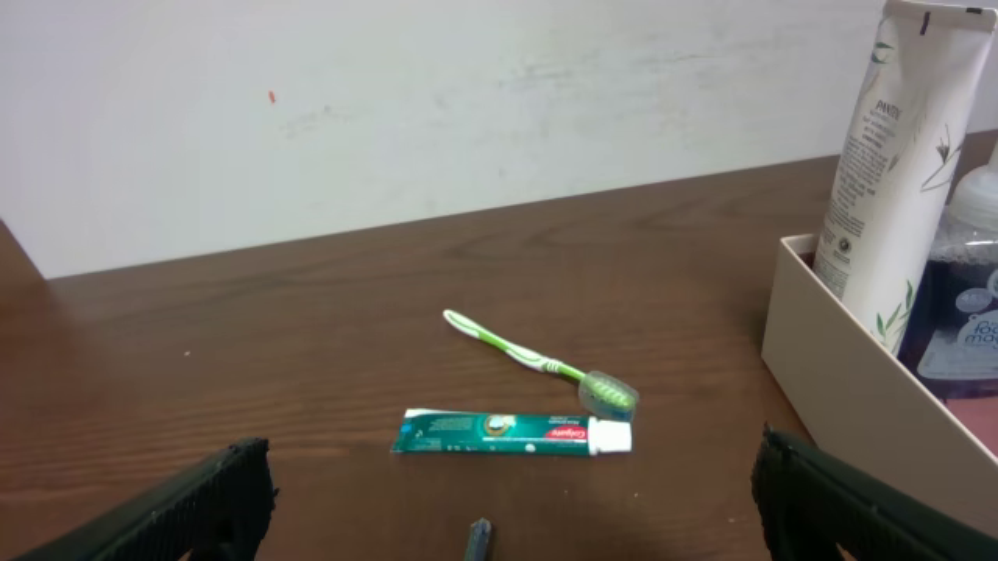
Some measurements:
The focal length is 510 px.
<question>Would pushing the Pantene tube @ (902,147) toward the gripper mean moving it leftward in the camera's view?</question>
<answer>yes</answer>
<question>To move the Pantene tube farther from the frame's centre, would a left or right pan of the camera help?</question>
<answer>left</answer>
